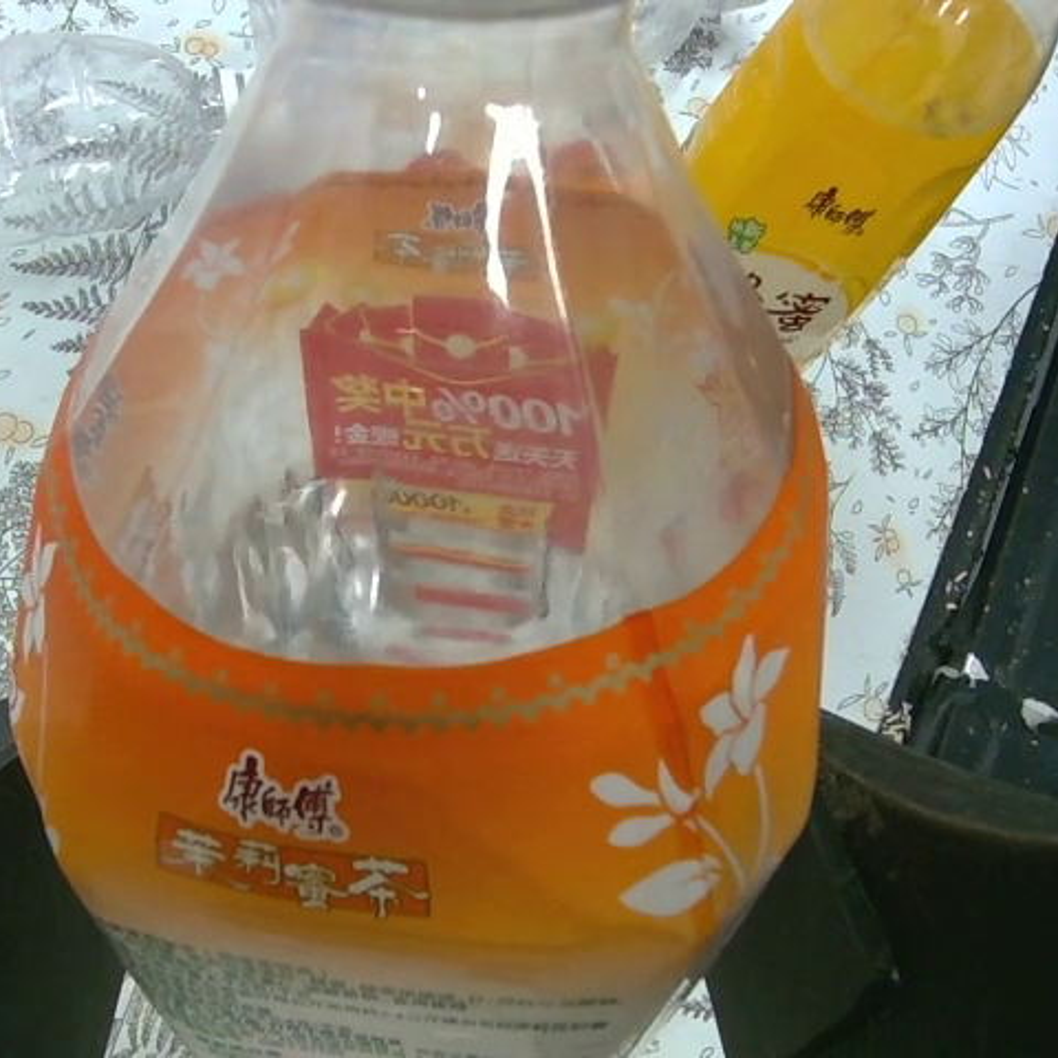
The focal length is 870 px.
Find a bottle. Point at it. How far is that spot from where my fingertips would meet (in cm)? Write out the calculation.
Where the fingertips would meet: at (415, 641), depth ≈ 14.9 cm
Bottle: at (865, 111), depth ≈ 15.9 cm
Forward = object depth − fingertip depth = 15.9 − 14.9 = 1.0 cm
Right of the fingertips ≈ 8.4 cm
Down from the fingertips ≈ -9.7 cm
Straight-line distance = √(forward² + right² + down²) = √(1.0² + 8.4² + (-9.7)²) = 12.9 cm
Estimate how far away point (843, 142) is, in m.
0.17
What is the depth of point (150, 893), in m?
0.07
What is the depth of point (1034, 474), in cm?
34.2
